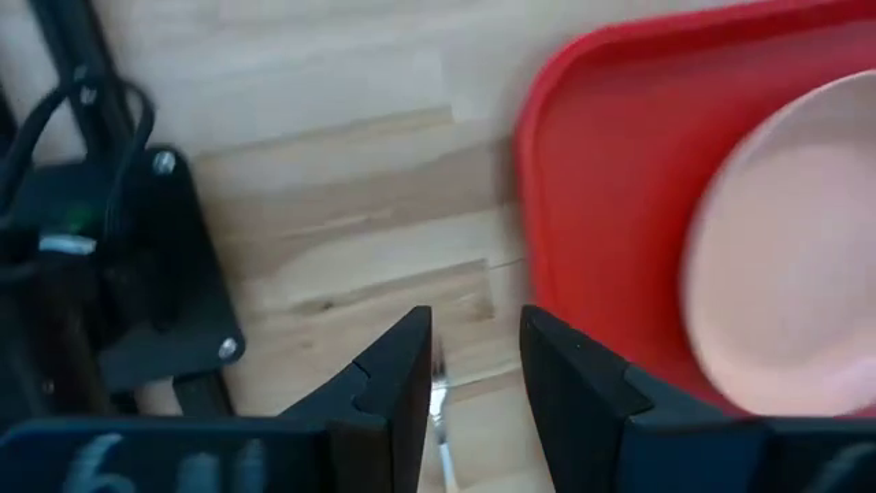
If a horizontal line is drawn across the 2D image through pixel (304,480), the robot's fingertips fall above it.
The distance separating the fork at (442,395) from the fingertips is 22 centimeters.
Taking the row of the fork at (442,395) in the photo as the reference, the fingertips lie above it.
